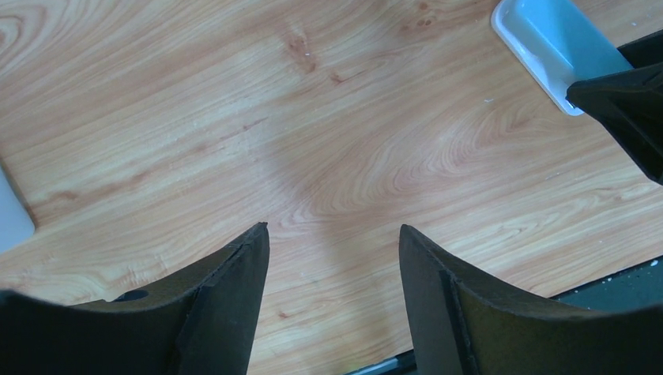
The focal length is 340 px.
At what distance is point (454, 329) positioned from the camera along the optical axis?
82mm

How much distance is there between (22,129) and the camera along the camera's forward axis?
25.0cm

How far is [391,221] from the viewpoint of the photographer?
28.5cm

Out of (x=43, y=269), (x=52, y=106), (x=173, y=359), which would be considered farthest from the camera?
(x=43, y=269)

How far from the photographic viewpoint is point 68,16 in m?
0.230

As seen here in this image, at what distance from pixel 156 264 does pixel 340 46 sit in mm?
229

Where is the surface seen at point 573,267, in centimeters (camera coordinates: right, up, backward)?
(22.2, -7.3, -30.7)

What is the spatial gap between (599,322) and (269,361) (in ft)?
1.083

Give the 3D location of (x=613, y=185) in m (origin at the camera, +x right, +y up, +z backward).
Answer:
(0.241, 0.002, -0.285)

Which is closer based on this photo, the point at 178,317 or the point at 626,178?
the point at 178,317

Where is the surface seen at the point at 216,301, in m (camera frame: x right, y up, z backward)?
(-0.028, -0.028, -0.082)

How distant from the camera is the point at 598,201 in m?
0.289

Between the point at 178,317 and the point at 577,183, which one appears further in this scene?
the point at 577,183

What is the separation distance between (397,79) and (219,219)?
6.97 inches

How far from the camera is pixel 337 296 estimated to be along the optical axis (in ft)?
0.997

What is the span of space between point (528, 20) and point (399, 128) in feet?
0.346

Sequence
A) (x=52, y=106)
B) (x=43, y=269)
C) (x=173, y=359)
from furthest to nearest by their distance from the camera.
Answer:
1. (x=43, y=269)
2. (x=52, y=106)
3. (x=173, y=359)

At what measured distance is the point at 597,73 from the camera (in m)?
0.209

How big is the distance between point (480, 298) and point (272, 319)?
0.266 metres

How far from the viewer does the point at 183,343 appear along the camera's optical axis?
0.212ft

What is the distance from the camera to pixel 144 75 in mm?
243

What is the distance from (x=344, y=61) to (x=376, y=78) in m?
0.027

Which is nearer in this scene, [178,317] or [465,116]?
[178,317]
